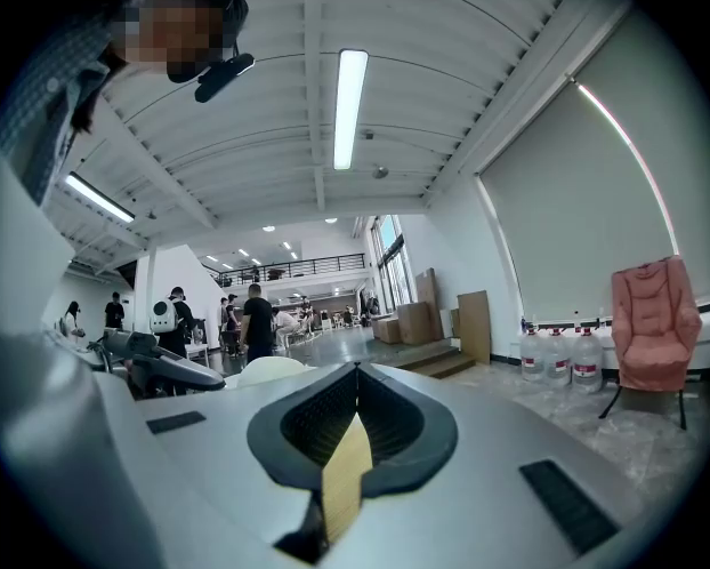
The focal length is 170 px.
Tell me how far into the scene the spot at (x=393, y=213) sits, measured from the camera. Use cm. Digits only. -> 284
Tell me how far into the scene the spot at (x=464, y=193) sits, measured from the camera. Use cm. Digits only. -> 200
How far does the spot at (x=281, y=299) lie from the point of view of this shot, in cm? Digits only. -> 500
In this picture, how far from the camera is the spot at (x=479, y=167), in cm? Digits only. -> 166
is the camera less than 100 centimeters away from the spot at (x=466, y=249)
Reply YES or NO. -> NO.
